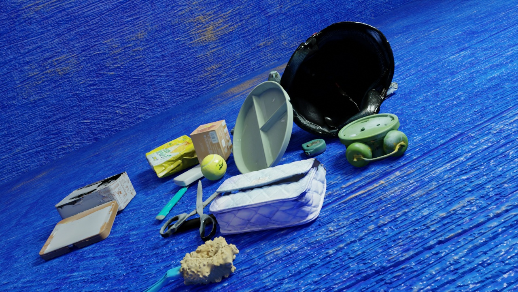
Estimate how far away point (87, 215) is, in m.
0.934
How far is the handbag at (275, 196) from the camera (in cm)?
65.5
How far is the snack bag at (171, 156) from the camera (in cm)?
118.6
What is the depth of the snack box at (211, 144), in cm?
102.8
